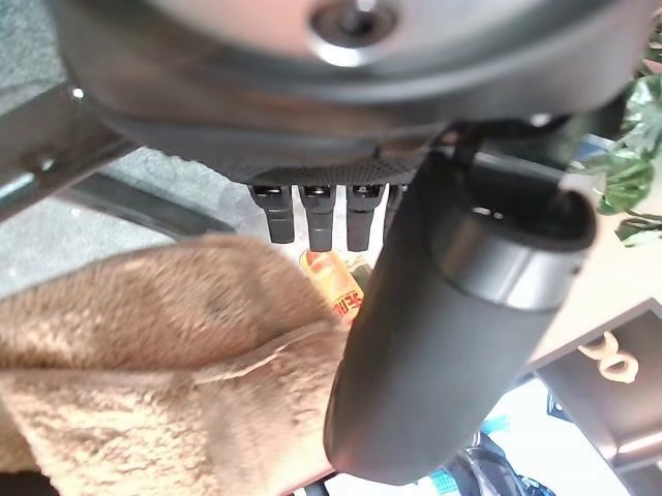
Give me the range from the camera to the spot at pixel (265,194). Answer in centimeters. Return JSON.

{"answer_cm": 13.8}

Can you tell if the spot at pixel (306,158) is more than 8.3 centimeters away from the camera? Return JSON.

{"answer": false}

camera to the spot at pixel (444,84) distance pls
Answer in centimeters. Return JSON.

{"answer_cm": 4.6}

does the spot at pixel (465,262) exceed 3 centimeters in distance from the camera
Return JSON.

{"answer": true}

